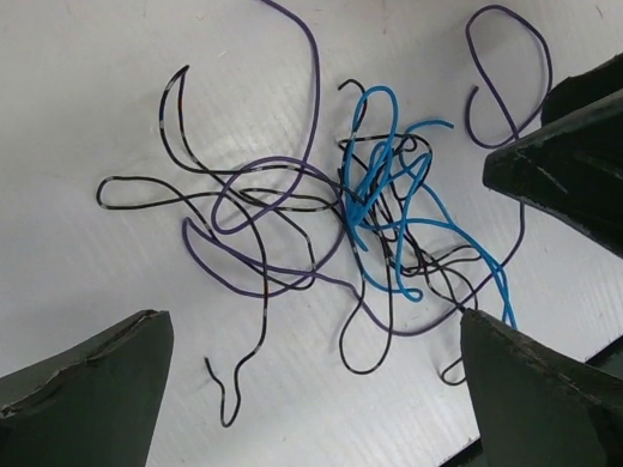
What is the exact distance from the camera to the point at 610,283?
0.937ft

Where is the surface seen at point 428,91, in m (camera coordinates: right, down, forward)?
(0.054, -0.065, 0.242)

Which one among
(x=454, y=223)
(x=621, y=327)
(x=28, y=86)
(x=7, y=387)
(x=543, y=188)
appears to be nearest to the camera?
(x=7, y=387)

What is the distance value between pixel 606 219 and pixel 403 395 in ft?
0.454

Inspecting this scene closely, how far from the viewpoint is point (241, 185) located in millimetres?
222

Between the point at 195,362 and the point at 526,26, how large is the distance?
223 millimetres

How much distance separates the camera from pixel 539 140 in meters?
0.161

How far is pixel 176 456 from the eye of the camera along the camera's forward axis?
0.743 ft

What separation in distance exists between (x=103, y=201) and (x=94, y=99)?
0.040 m

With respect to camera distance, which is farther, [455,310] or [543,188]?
[455,310]

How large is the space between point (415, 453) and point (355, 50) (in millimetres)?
200

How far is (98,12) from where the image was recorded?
20.0cm

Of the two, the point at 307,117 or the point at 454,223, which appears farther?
the point at 454,223

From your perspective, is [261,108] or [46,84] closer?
[46,84]

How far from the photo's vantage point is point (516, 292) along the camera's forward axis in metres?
0.268

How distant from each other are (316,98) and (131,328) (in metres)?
0.140

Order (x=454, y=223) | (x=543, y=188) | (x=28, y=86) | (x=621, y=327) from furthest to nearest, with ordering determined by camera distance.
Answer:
(x=621, y=327), (x=454, y=223), (x=28, y=86), (x=543, y=188)

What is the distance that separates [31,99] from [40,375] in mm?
141

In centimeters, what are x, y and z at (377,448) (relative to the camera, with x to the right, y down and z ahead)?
(3.3, 10.9, 25.5)

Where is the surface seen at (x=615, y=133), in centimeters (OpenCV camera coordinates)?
(8.5, -2.8, 14.5)

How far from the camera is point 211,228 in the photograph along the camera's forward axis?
22.1cm

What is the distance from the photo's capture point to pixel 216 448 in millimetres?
231

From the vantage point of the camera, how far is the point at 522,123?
0.258 metres
